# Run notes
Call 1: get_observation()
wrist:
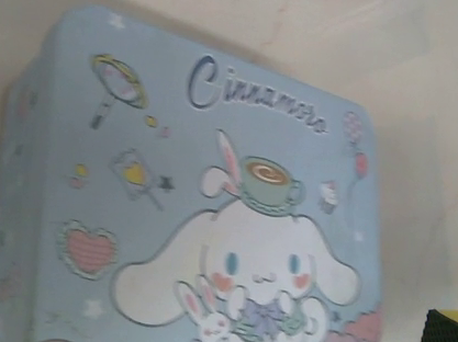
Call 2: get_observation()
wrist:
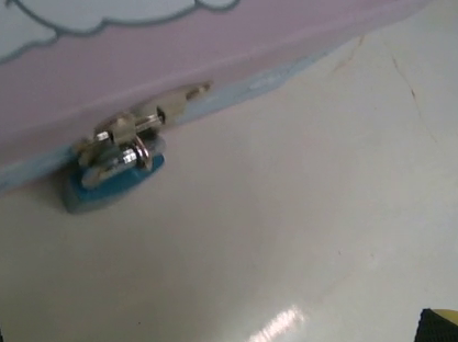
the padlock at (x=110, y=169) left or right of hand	left
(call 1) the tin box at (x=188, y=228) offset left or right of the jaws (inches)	0.2 left
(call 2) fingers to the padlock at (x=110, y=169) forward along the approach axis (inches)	0.6
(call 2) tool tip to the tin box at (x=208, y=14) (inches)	2.5
